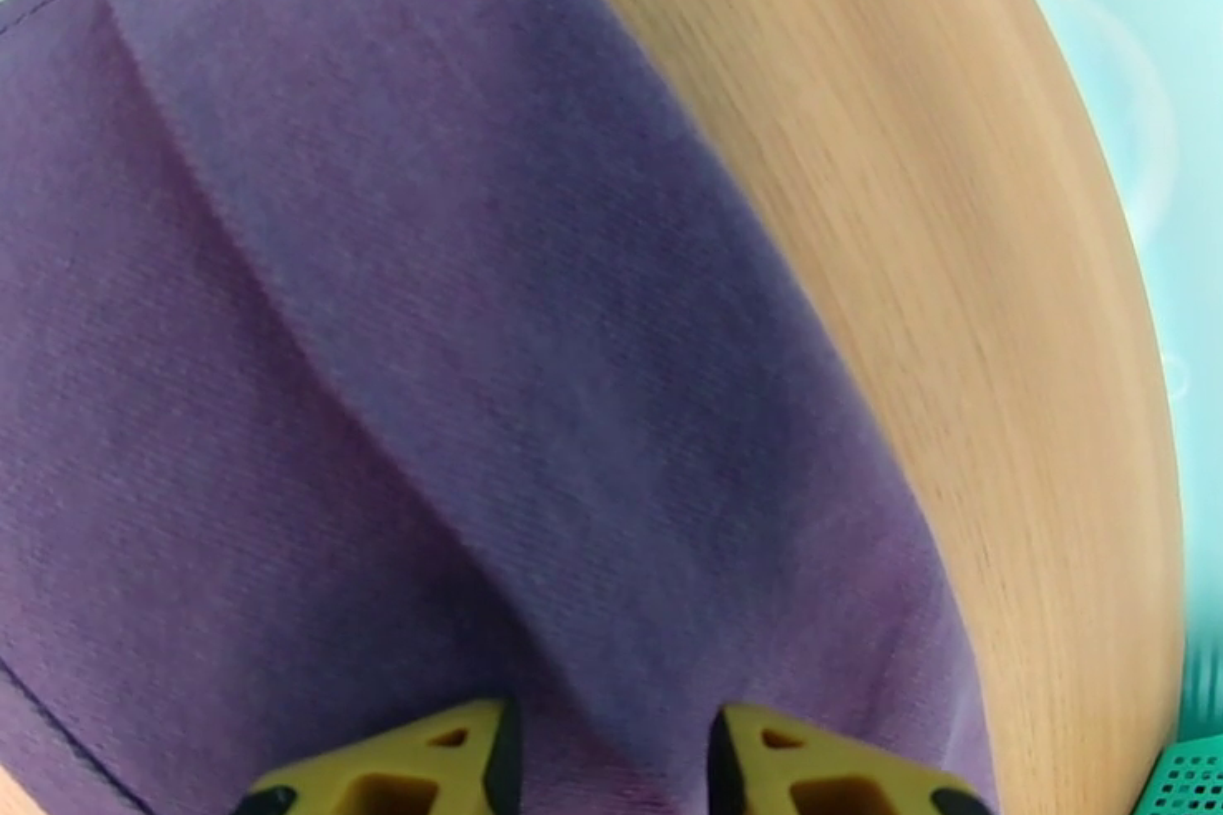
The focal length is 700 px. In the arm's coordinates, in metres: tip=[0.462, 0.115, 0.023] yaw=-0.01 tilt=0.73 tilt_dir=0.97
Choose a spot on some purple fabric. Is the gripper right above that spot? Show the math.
Purple fabric: at (421, 388)
Where the gripper would land: (601, 707)
Error right in the picture: about -0.028 m
Error up in the picture: about 0.049 m
Picture right, in the arm's axes = (cos(yaw), sin(yaw)) = (cos(-0.01), sin(-0.01)) = (1.000, -0.010)
Picture up, in the arm's axes = (-sin(yaw), cos(yaw)) = (0.010, 1.000)
Move = error right * picture right + error up * picture up = -0.028 * (1.000, -0.010) + 0.049 * (0.010, 1.000) = (-0.028, 0.049) m
New position = tip + move = (0.462, 0.115) + (-0.028, 0.049) = (0.434, 0.164) m
Length of the move = sqrt((-0.028)^2 + 0.049^2) = 0.056 m
Lined up (within 0.02 m)? 0.056 >= 0.02, so no
